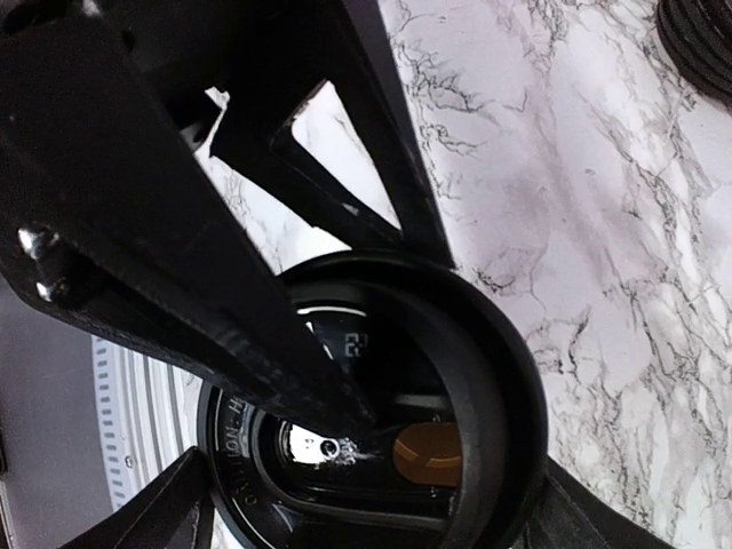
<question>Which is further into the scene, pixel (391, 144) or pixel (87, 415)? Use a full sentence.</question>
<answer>In terms of distance to the camera, between pixel (391, 144) and pixel (87, 415) the larger belongs to pixel (87, 415).</answer>
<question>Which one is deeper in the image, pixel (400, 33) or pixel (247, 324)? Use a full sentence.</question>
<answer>Depth comparison of pixel (247, 324) and pixel (400, 33): the farther is pixel (400, 33).</answer>
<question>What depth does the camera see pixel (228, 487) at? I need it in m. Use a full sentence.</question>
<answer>By my estimate, pixel (228, 487) is 0.080 m from the camera.</answer>
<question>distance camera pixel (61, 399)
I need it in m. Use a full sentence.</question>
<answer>From the lens, pixel (61, 399) is about 0.316 m away.</answer>
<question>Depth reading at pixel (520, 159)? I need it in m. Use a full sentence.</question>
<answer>From the lens, pixel (520, 159) is about 0.191 m away.</answer>
